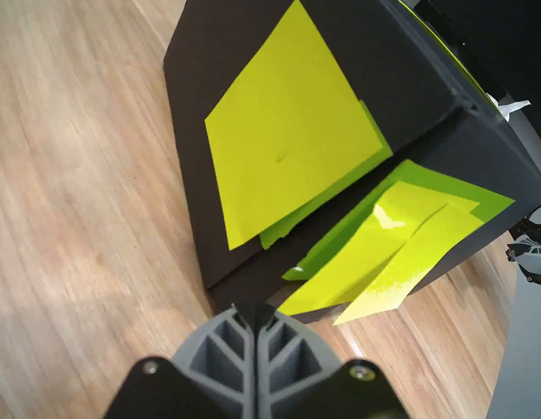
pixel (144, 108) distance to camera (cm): 21.8
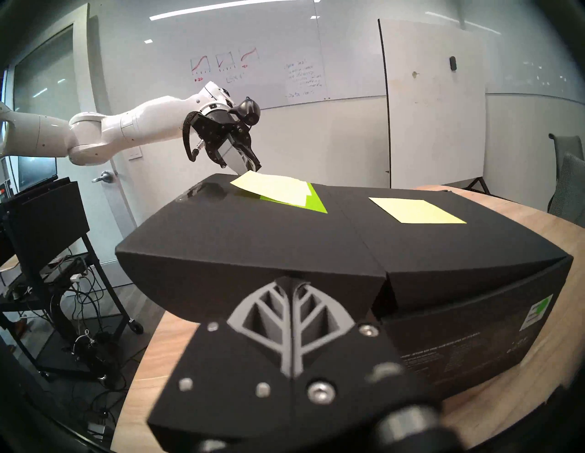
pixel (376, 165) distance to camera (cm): 213.6
